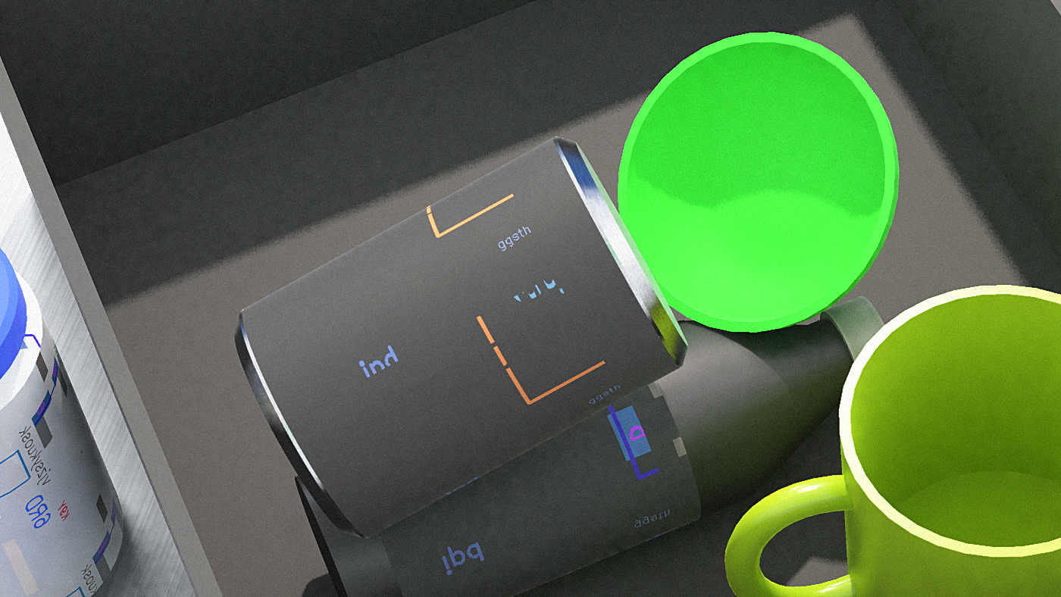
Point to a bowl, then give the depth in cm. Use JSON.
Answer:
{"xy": [759, 182], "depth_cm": 98.6}

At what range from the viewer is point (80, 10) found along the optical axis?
1.03 m

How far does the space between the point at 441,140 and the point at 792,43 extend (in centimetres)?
16.6

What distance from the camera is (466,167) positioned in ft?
3.53

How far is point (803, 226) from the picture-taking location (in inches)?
38.49

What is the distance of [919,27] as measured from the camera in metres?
1.08

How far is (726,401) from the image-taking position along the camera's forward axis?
947mm

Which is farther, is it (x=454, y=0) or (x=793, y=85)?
(x=454, y=0)

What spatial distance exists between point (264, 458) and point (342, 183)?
0.360 feet

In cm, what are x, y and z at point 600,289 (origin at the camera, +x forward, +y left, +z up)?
(87.0, -1.9, 0.2)

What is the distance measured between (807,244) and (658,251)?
0.05m

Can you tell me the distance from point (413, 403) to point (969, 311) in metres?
0.16

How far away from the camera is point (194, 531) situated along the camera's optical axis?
0.87 metres

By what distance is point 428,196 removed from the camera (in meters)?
1.07

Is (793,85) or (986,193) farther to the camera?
(986,193)

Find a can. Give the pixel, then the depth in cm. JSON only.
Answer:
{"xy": [458, 339], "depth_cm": 87.2}

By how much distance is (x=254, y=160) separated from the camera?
108.8 cm

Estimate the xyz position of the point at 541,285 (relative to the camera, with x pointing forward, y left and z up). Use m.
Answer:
(0.870, -0.003, 0.003)

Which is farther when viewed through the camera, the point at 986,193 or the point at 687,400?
the point at 986,193
